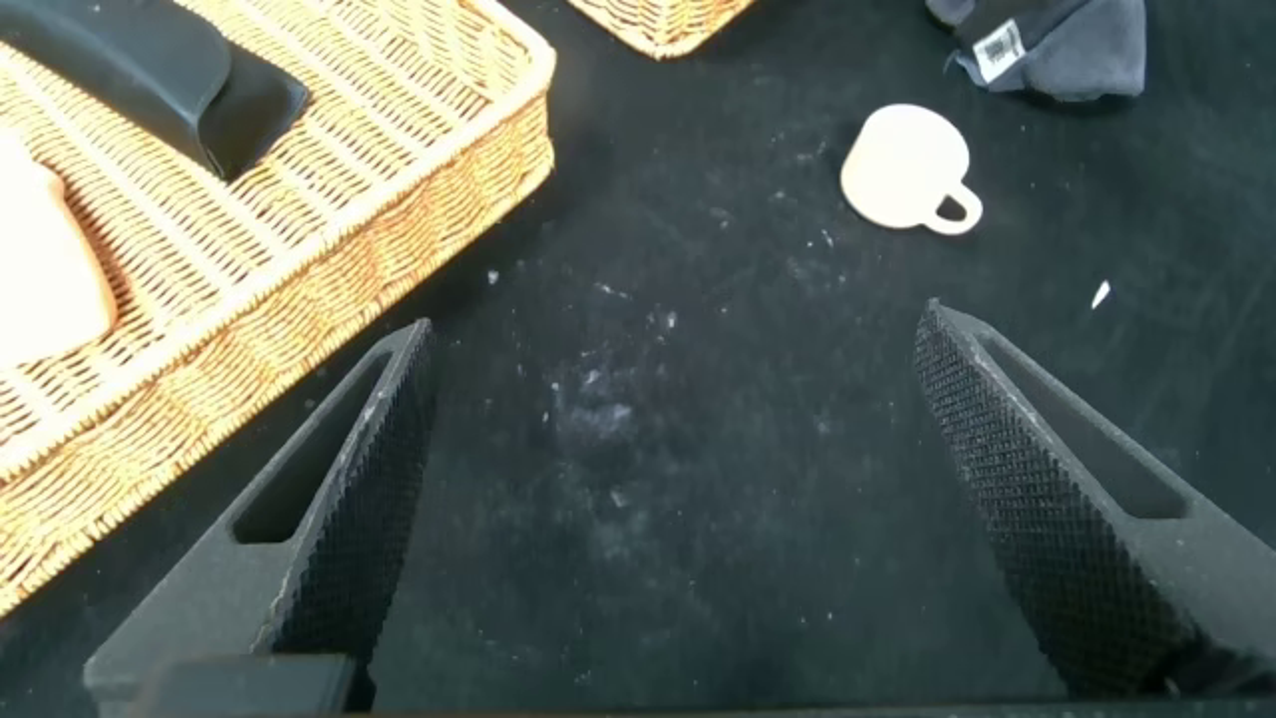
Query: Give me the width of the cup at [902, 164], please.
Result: That'd be about 6.0 centimeters.
